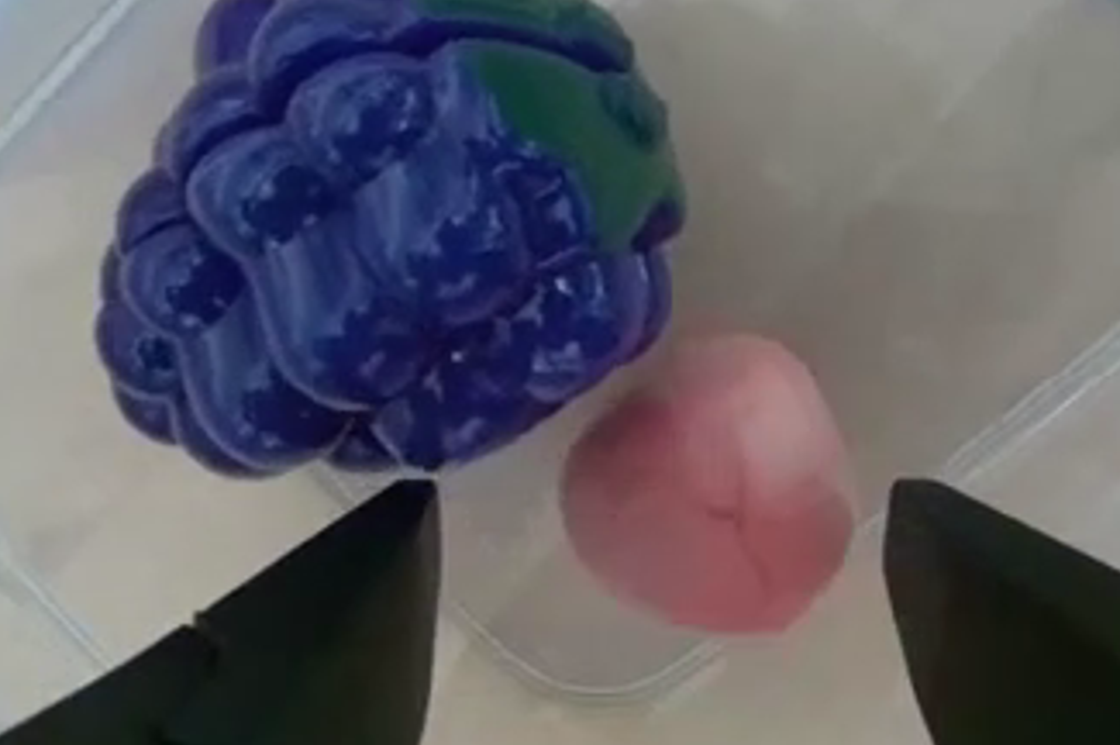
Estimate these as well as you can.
Someone behind the camera has a finger on the purple berry. Should I tell them to slide it right or left to reach the pink fruit at (708, 481)? Answer: right
Does nudging the pink fruit at (708, 481) on its left side, as the camera sees it, move it closer or farther, relative to the purple berry? Answer: farther
